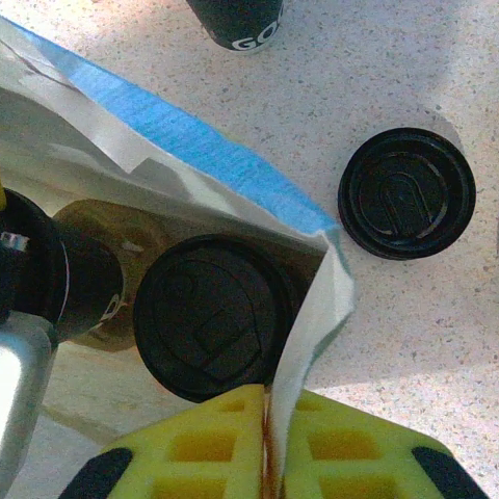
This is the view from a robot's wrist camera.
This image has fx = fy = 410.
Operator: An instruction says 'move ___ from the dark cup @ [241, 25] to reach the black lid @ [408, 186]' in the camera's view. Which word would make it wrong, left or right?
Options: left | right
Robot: left
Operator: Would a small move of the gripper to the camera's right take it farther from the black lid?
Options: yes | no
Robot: no
